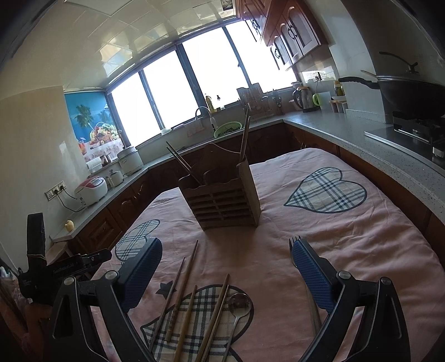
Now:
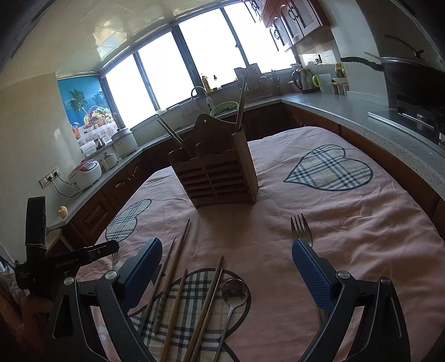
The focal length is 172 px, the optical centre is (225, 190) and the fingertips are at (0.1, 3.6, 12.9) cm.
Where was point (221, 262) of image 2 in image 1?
[227, 279]
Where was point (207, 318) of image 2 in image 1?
[215, 327]
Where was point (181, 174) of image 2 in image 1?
[190, 199]
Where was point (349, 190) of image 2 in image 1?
[344, 212]
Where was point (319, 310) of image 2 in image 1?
[315, 317]
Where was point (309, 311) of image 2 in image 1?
[305, 320]
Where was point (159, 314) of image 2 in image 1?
[171, 324]
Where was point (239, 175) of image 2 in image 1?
[243, 202]
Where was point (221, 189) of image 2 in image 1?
[227, 214]
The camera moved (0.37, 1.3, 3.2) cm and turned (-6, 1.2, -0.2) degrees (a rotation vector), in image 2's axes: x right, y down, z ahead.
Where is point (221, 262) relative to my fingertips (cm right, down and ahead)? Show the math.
In image 1: (227, 279)
Lens distortion: too large to triangulate
Estimated depth: about 22.1 cm
Right of the camera: about -0.6 cm
Down from the camera: about 9.8 cm
From the fingertips = (right, down, depth) - fingertips = (-0.6, 9.8, 22.1) - (0.1, 3.6, 12.9) = (-0.7, 6.2, 9.2) cm
Would closing now pinch that exact spot? no
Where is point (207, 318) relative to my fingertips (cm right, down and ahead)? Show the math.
In image 1: (215, 327)
Lens distortion: too large to triangulate
Estimated depth: about 15.4 cm
Right of the camera: about -2.1 cm
Down from the camera: about 14.4 cm
From the fingertips = (right, down, depth) - fingertips = (-2.1, 14.4, 15.4) - (0.1, 3.6, 12.9) = (-2.2, 10.8, 2.5) cm
Would closing now pinch that exact spot? no
